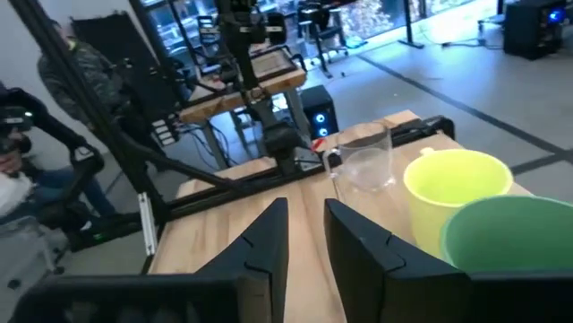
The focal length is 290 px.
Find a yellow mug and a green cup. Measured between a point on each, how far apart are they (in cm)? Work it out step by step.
Yellow mug: at (454, 176), depth ≈ 29.6 cm
Green cup: at (508, 233), depth ≈ 19.4 cm
Difference across the image ≈ 4.1 cm
Depth difference = 29.6 − 19.4 = 10.2 cm
Total distance = √(difference across the image² + depth difference²) = √(4.1² + 10.2²) = 11.0 cm
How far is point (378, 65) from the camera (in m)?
4.131
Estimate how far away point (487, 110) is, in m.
2.356
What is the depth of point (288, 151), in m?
0.742
